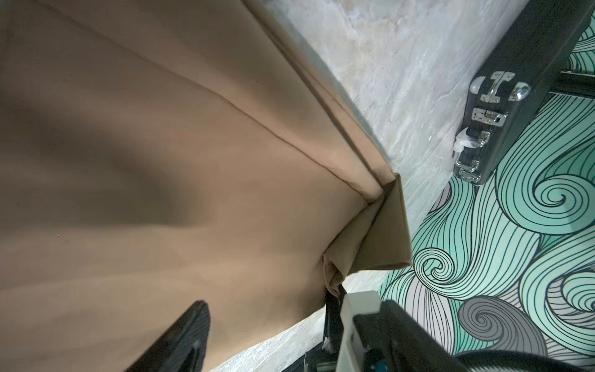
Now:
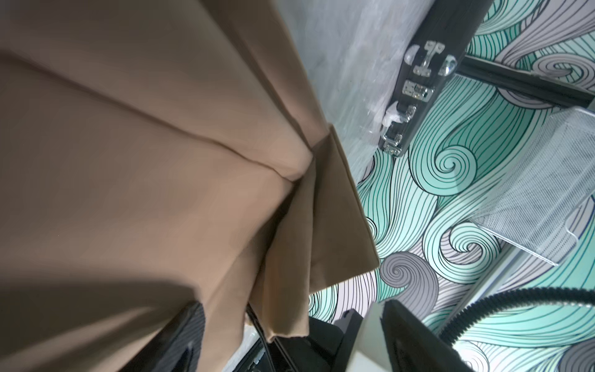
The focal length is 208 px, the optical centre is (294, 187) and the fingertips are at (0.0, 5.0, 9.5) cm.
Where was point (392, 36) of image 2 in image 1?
[446, 75]
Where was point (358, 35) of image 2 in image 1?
[405, 84]
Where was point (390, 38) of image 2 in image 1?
[444, 77]
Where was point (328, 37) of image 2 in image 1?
[377, 90]
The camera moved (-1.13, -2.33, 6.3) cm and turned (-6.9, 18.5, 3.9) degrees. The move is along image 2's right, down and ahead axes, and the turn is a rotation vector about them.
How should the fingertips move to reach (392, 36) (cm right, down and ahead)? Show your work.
Match in image 1: (446, 75)
Lens distortion: small
Corrected for the turn = (446, 75) rotated by (6.9, -18.5, -3.9) degrees = (359, 54)
Shift in x = 359 − 392 = -33 px
Pixels from centre = 359 − 294 = 65 px
Depth = (focal length × move right − pixels from centre × move ahead) / shift = (208 × (-1.13) − 65 × 6.3) / (-33) = (-235.04 − 409.5) / (-33) = -644.54 / (-33) = 19.5 cm
Right of the camera ≈ 9.2 cm
Down from the camera ≈ -13.3 cm
Offset = (right, down, depth) − fingertips = (9.2, -13.3, 19.5) − (0.0, 5.0, 9.5) = (9.2, -18.3, 10.0) cm
Between the fingers? no
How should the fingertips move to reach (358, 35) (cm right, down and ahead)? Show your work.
Match in image 1: (405, 84)
Lens distortion: small
Corrected for the turn = (405, 84) rotated by (6.9, -18.5, -3.9) degrees = (326, 59)
Shift in x = 326 − 358 = -32 px
Pixels from centre = 326 − 294 = 32 px
Depth = (focal length × move right − pixels from centre × move ahead) / shift = (208 × (-1.13) − 32 × 6.3) / (-32) = (-235.04 − 201.6) / (-32) = -436.64 / (-32) = 13.6 cm
Right of the camera ≈ 4.3 cm
Down from the camera ≈ -9.3 cm
Offset = (right, down, depth) − fingertips = (4.3, -9.3, 13.6) − (0.0, 5.0, 9.5) = (4.3, -14.3, 4.1) cm
Between the fingers? no
